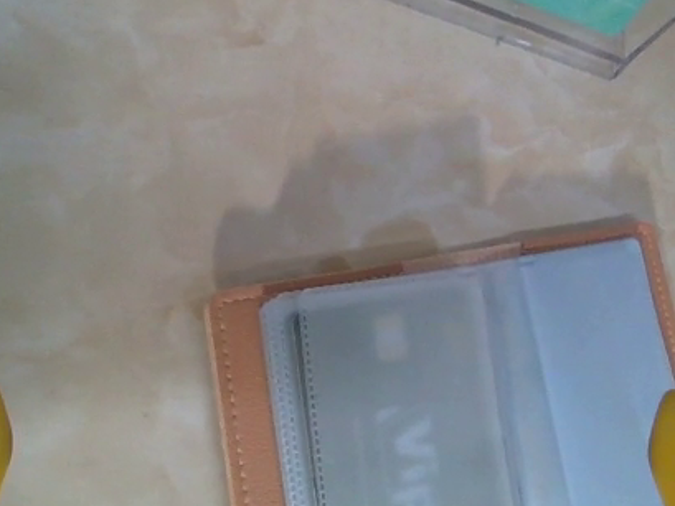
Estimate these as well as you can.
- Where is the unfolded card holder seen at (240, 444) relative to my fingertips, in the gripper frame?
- 22 mm to the left; 56 mm down; 46 mm forward
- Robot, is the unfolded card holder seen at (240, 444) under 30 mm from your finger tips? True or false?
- false
